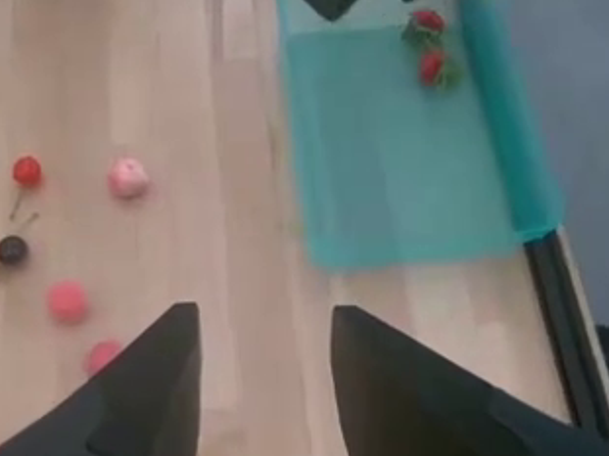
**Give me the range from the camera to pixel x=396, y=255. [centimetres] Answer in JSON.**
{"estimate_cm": 54.3}

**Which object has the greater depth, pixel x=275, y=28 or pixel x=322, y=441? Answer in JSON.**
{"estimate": "pixel x=275, y=28"}

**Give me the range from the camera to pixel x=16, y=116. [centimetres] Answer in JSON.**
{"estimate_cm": 55.2}

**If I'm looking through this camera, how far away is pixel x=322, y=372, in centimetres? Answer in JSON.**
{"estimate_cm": 49.9}

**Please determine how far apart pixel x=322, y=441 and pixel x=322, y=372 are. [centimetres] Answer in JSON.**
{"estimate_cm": 5.1}

